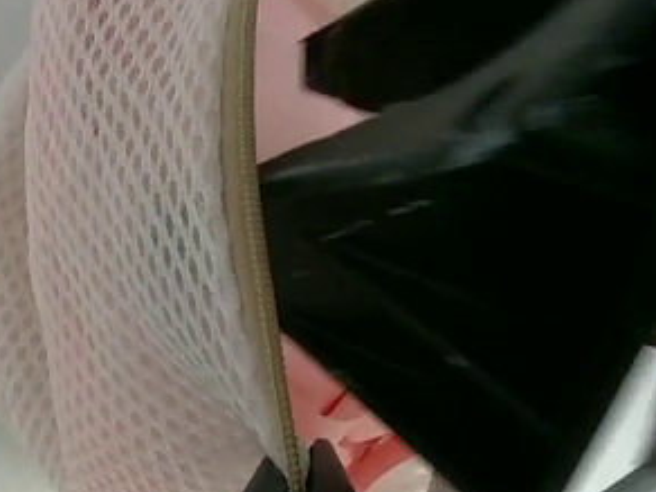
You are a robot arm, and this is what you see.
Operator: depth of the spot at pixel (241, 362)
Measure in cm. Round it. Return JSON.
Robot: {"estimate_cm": 14}
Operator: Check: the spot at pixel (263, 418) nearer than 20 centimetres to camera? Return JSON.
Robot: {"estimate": true}
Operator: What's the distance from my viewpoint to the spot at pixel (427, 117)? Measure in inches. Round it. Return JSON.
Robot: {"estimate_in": 5}
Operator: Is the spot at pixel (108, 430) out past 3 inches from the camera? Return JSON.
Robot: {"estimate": true}
